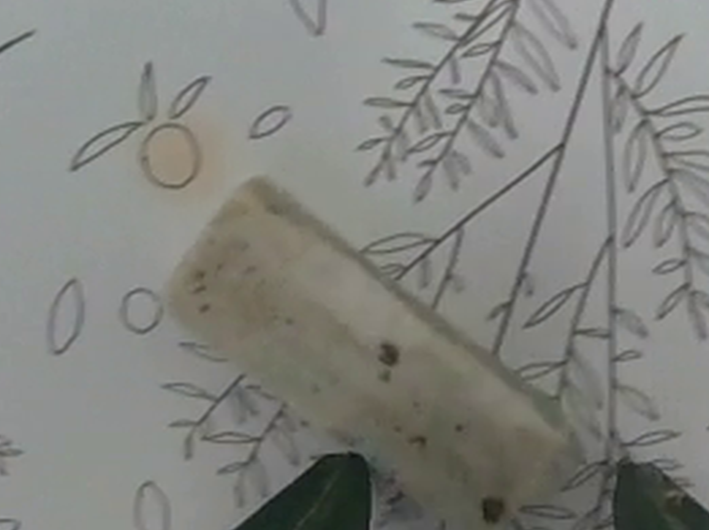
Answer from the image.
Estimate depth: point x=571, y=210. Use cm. 13.9 cm.
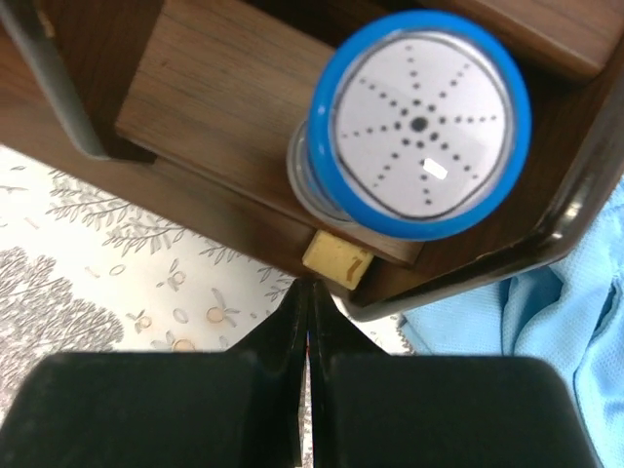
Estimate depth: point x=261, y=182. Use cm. 10.7 cm.
